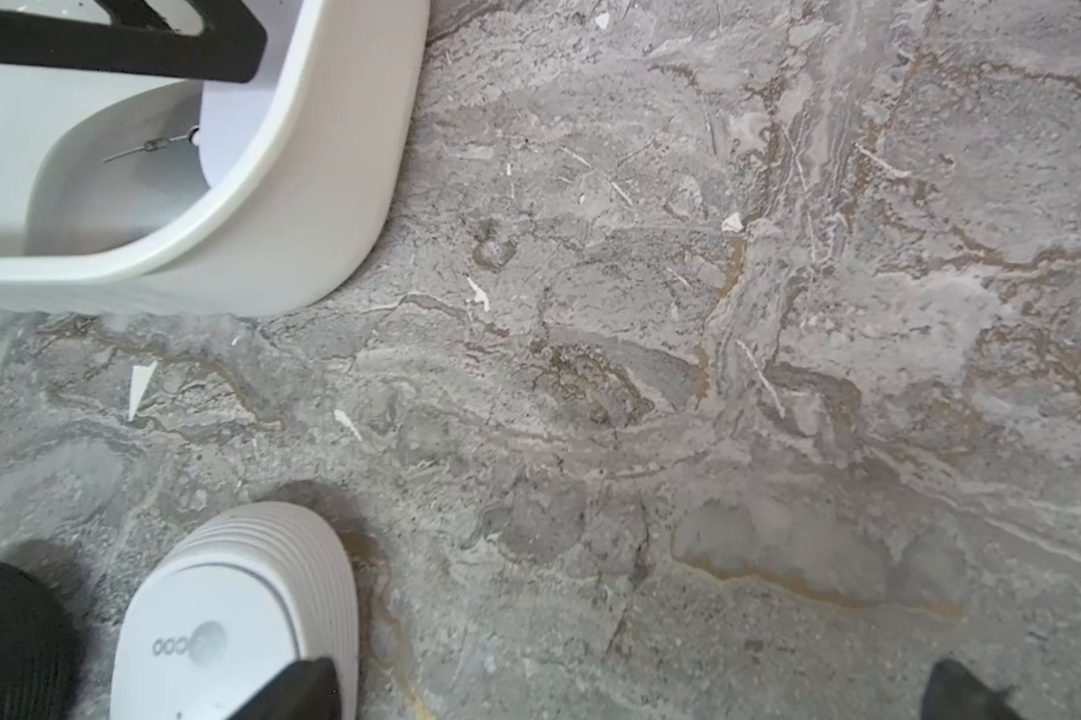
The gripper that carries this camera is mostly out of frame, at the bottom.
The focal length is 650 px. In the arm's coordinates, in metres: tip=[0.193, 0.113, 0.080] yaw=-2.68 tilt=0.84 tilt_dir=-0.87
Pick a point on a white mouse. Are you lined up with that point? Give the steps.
White mouse: pixel (243, 604)
Going straight down, the gripper lands at: (704, 644)
Gap right in the picture ≈ -0.108 m
Gap up in the picture ≈ 0.007 m
Picture right, in the arm's axes = (cos(yaw), sin(yaw)) = (cos(-2.68), sin(-2.68)) = (-0.895, -0.445)
Picture up, in the arm's axes = (-sin(yaw), cos(yaw)) = (0.445, -0.895)
Move = gap right × picture right + gap up × picture up = -0.108 × (-0.895, -0.445) + 0.007 × (0.445, -0.895) = (0.100, 0.042) m
Target = tip + move = (0.193, 0.113) + (0.100, 0.042) = (0.293, 0.155) m
Distance to move = √(0.100² + 0.042²) = 0.108 m
Lined up (within 0.02 m)? 0.108 ≥ 0.02, so no
